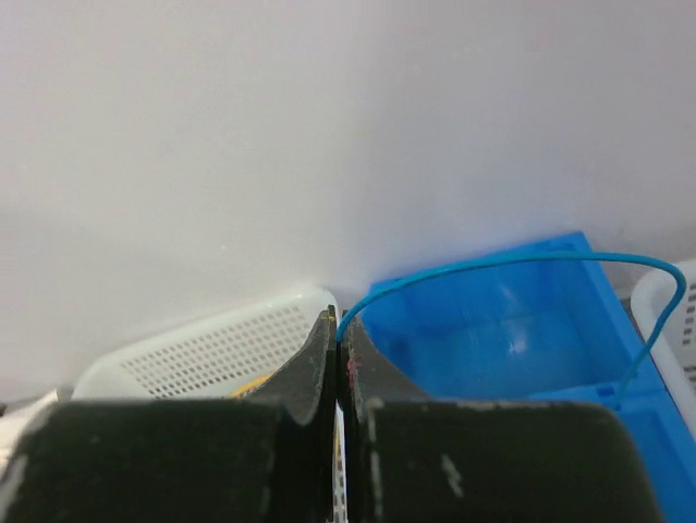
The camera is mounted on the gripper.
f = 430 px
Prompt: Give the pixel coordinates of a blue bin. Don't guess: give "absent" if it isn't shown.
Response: [490, 350]

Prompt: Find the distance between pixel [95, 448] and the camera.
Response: 32 millimeters

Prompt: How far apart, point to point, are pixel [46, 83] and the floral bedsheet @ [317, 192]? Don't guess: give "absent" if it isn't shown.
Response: absent

